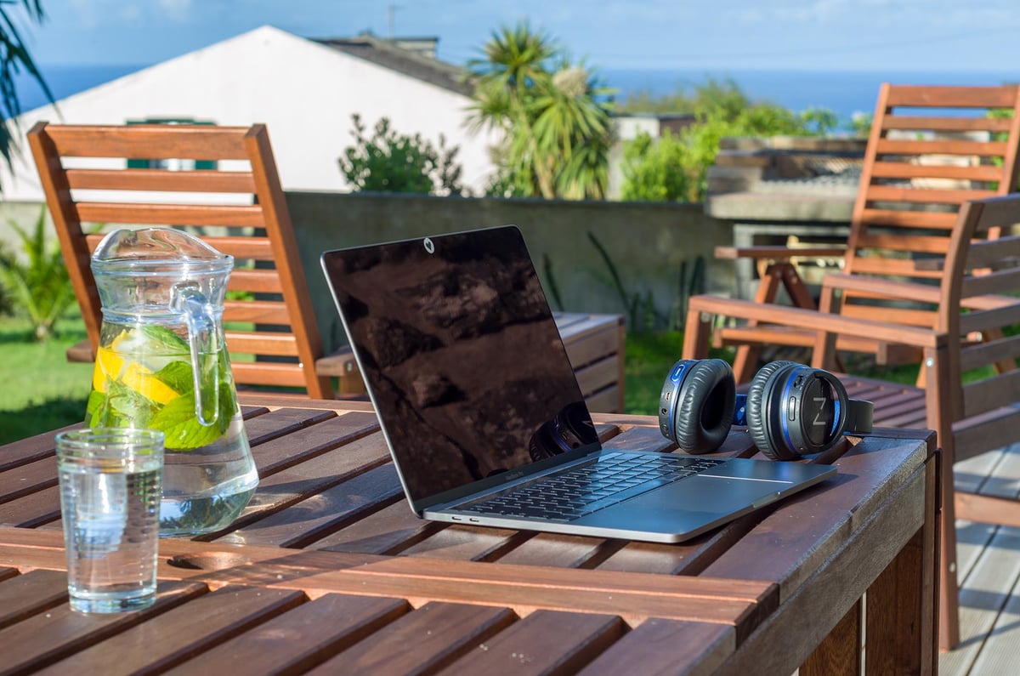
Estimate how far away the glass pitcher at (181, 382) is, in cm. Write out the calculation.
Edge pixels: (146, 227), (181, 537)
Real size ≈ 26.9 cm
Size in the image = √((181 − 146)² + (537 − 227)²) = 312 px
Focal length ≈ 1220 px
Depth = focal length × real size / size in the image = 1220 × 26.9 / 312 = 105.2 cm
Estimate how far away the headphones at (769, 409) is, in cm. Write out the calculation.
Edge pixels: (658, 408), (873, 412)
Real size ≈ 23.6 cm
Size in the image = √((873 − 658)² + (412 − 408)²) = 215 px
Depth = focal length × real size / size in the image = 1220 × 23.6 / 215 = 133.9 cm
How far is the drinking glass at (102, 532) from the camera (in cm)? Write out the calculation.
Edge pixels: (109, 428), (109, 614)
Real size ≈ 13.4 cm
Size in the image = 614 − 428 = 186 px
Depth = focal length × real size / size in the image = 1220 × 13.4 / 186 = 87.9 cm
